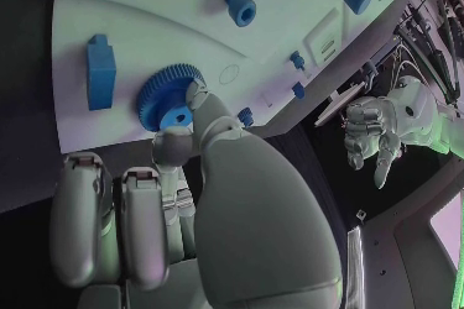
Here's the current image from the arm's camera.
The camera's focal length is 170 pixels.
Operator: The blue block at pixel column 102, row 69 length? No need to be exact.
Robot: approximately 31 millimetres
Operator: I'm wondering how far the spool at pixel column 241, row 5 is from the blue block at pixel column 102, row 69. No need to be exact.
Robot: approximately 68 millimetres
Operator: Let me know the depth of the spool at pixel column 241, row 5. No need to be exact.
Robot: approximately 67 millimetres
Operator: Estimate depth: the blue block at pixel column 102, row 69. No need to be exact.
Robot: approximately 58 millimetres
